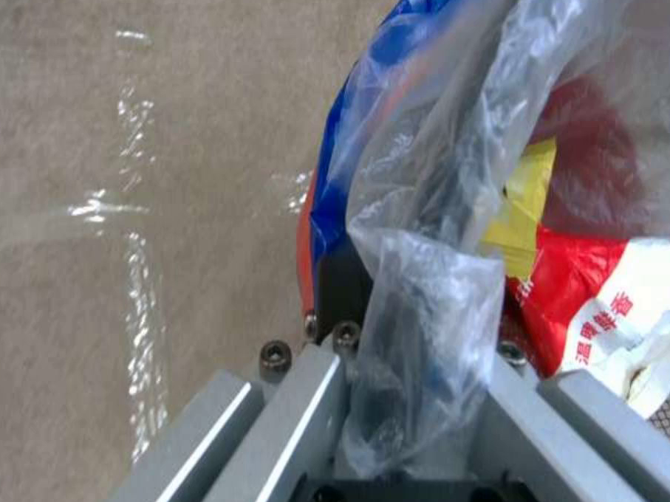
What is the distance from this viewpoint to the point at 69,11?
48.4cm

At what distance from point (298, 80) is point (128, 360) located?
372 millimetres

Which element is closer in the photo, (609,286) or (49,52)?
(609,286)

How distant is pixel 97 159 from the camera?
0.47 metres

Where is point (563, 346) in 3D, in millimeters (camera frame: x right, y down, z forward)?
(88, 28, 140)

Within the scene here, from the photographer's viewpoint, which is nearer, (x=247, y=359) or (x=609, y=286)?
(x=609, y=286)

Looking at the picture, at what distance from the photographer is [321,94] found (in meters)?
0.55

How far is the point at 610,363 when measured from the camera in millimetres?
139

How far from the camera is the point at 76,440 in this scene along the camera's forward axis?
16.32 inches

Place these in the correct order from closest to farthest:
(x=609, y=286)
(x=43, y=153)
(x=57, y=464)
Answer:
(x=609, y=286) → (x=57, y=464) → (x=43, y=153)

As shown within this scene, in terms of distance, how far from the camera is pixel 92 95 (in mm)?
477

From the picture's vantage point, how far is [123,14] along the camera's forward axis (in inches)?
19.69

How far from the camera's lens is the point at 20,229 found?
0.44m

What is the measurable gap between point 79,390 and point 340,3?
55.2cm

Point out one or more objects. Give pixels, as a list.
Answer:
- yellow scrap [521, 215]

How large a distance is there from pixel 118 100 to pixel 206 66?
0.12 meters

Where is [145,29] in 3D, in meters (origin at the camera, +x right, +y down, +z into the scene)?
(-0.270, -0.236, 0.504)

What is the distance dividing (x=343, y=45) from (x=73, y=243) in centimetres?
43.5
